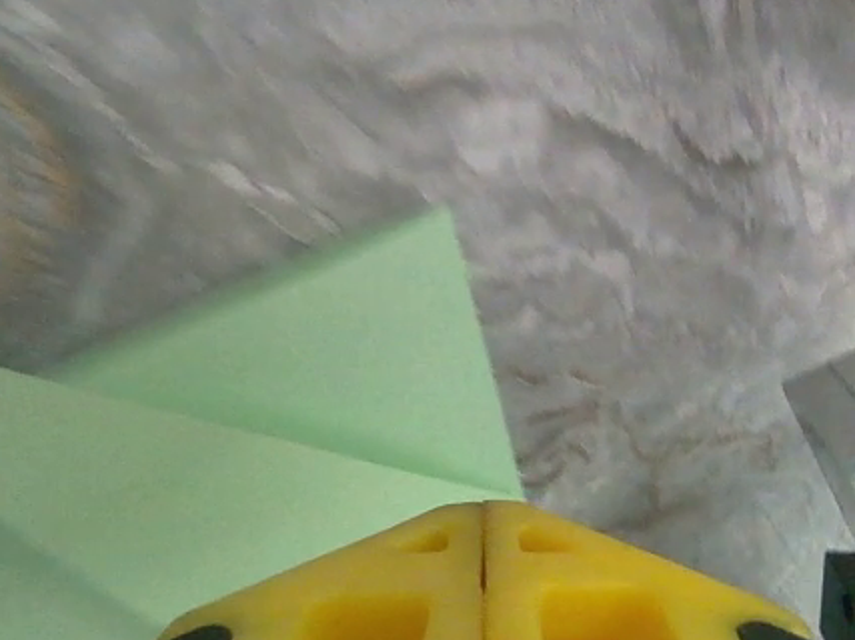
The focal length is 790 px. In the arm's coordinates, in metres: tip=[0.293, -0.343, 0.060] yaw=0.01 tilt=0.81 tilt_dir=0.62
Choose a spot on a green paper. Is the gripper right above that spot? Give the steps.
Green paper: at (349, 355)
Where the gripper would land: (296, 463)
Error right in the image ≈ 0.010 m
Error up in the image ≈ 0.017 m
Image right, in the arm's axes = (cos(yaw), sin(yaw)) = (cos(0.01), sin(0.01)) = (1.000, 0.010)
Image up, in the arm's axes = (-sin(yaw), cos(yaw)) = (-0.010, 1.000)
Move = error right · image right + error up · image up = 0.010 · (1.000, 0.010) + 0.017 · (-0.010, 1.000) = (0.010, 0.017) m
New position = tip + move = (0.293, -0.343) + (0.010, 0.017) = (0.303, -0.326) m
Distance to move = √(0.010² + 0.017²) = 0.01972 m
Lined up (within 0.02 m)? 0.01972 < 0.02, so yes
